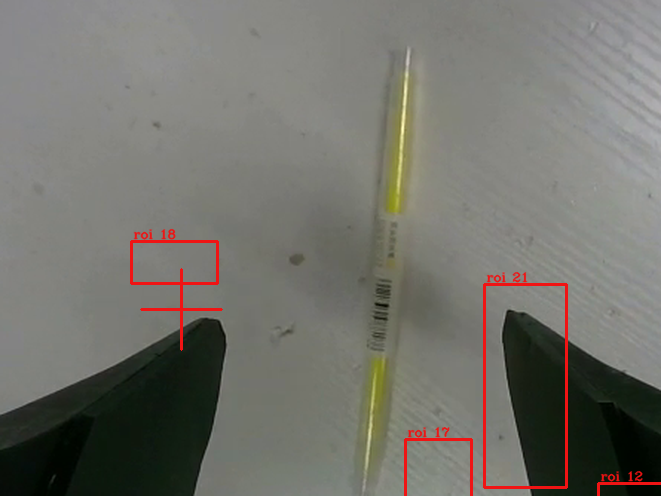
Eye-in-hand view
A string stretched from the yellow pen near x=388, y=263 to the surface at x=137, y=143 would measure 10.2 centimetres.
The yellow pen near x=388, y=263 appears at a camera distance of 19.9 centimetres.
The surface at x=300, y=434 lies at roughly 21.5 centimetres from the camera.
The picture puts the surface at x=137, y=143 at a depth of 22.0 centimetres.
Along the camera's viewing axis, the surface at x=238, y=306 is 21.6 centimetres out.
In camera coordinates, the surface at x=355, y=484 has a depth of 21.1 centimetres.
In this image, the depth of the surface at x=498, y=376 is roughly 19.2 centimetres.
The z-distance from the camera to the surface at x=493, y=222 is 18.7 centimetres.
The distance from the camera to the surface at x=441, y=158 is 19.0 centimetres.
